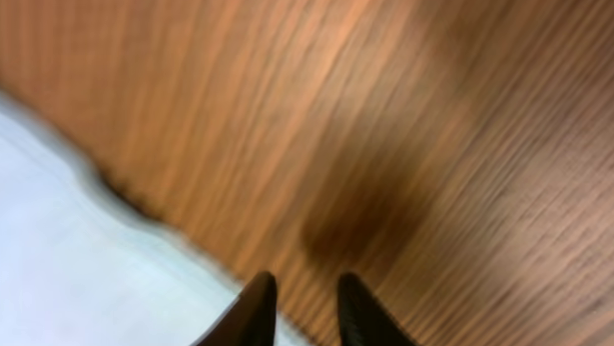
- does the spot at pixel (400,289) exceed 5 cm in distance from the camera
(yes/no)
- Yes.
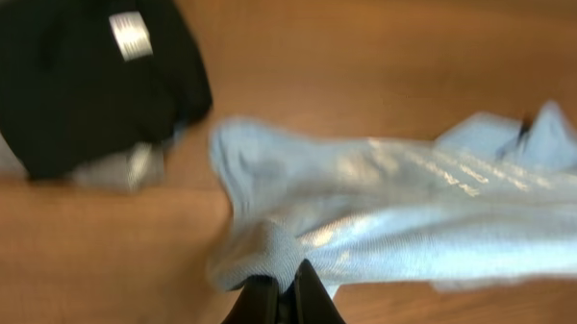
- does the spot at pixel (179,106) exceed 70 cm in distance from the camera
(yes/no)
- No.
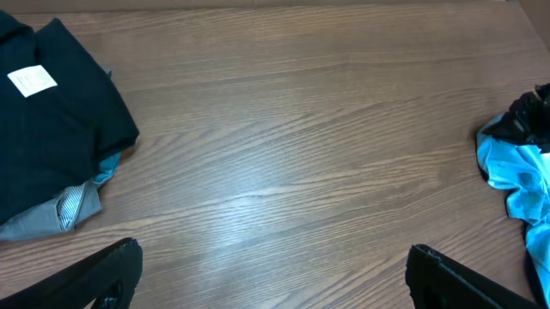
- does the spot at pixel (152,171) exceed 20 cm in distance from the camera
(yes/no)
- Yes.
